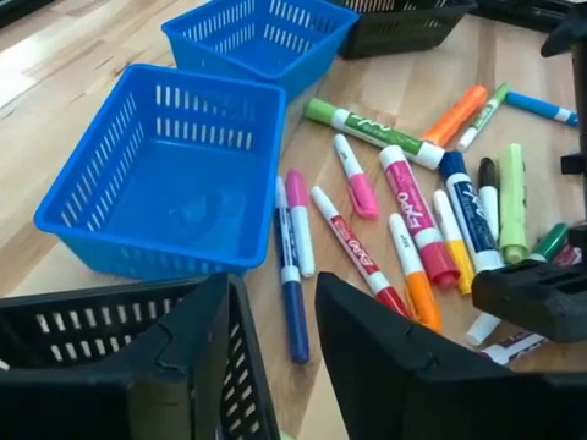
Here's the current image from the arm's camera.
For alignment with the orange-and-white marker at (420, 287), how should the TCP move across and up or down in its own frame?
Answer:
right: 101 mm, down: 64 mm
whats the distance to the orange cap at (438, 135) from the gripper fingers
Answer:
approximately 290 mm
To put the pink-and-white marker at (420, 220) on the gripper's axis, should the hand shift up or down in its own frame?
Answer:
down
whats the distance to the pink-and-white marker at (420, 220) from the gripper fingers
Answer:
approximately 204 mm
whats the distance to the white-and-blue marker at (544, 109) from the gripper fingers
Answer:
approximately 417 mm
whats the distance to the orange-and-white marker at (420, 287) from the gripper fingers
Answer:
approximately 167 mm
